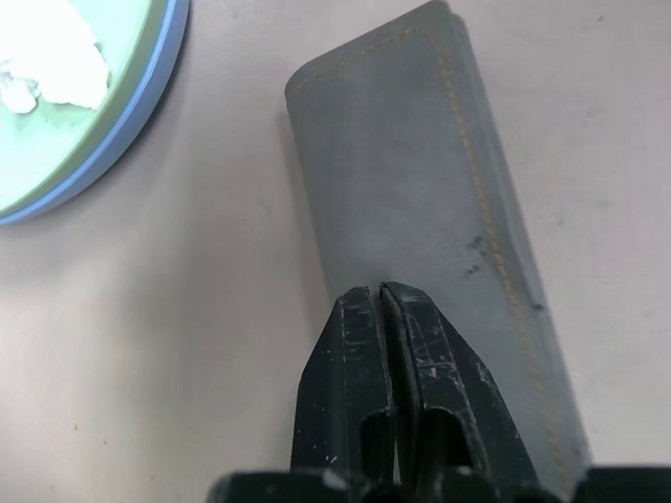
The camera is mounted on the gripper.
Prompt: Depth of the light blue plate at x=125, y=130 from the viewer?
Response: 14.9 cm

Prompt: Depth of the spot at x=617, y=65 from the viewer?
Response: 10.4 cm

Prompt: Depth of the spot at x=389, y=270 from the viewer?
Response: 10.4 cm

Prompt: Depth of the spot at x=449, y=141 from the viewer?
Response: 10.0 cm

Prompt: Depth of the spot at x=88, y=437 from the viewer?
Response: 17.1 cm

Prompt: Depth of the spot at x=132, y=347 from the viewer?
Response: 16.3 cm

